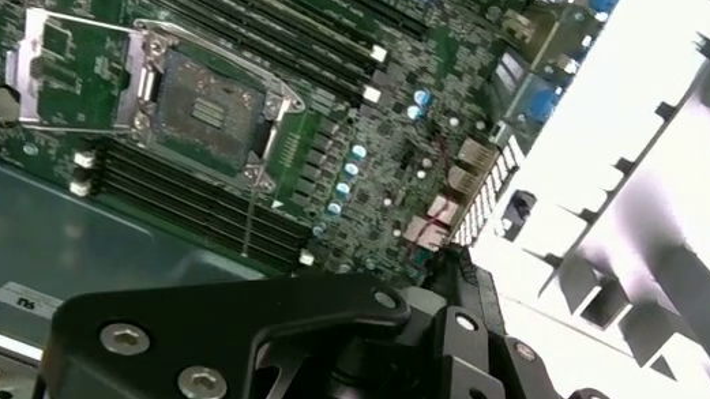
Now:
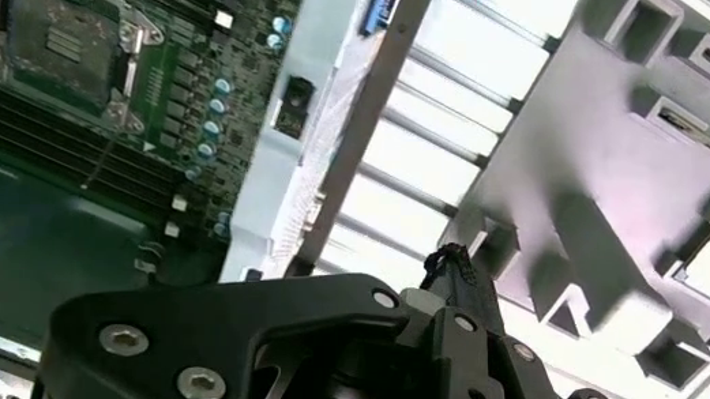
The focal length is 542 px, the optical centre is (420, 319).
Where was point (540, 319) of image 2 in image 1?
[641, 364]
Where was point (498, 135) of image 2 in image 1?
[607, 192]
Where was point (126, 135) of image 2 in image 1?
[257, 193]
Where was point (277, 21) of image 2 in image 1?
[418, 93]
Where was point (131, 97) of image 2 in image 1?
[268, 160]
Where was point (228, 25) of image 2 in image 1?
[375, 99]
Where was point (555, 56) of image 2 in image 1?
[670, 123]
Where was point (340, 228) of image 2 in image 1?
hidden
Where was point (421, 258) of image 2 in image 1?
[523, 303]
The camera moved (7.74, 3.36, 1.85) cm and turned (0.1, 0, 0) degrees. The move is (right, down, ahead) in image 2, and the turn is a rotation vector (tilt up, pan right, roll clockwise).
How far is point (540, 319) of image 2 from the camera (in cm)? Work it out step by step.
In image 1: (641, 364)
Lens distortion: small
Corrected for the turn = (641, 364) rotated by (-0.1, 0, 0) degrees = (641, 365)
Shift in x = 641 - 540 = 101 px
Pixels from centre = 641 - 420 = 221 px
Depth = (focal length * move right - pixels from centre * move ahead) / shift = (542 * 7.74 - 221 * 1.85) / 101 = (4195.08 - 408.85) / 101 = 3786.23 / 101 = 37.5 cm
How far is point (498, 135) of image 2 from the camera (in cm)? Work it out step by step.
In image 1: (607, 192)
Lens distortion: small
Corrected for the turn = (607, 192) rotated by (-0.1, 0, 0) degrees = (607, 193)
Shift in x = 607 - 498 = 109 px
Pixels from centre = 607 - 420 = 187 px
Depth = (focal length * move right - pixels from centre * move ahead) / shift = (542 * 7.74 - 187 * 1.85) / 109 = (4195.08 - 345.95) / 109 = 3849.13 / 109 = 35.3 cm
